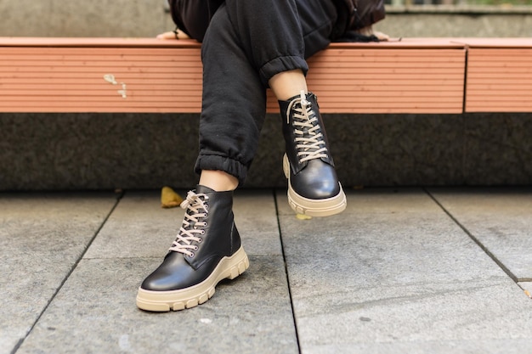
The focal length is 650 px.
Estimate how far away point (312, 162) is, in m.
1.760
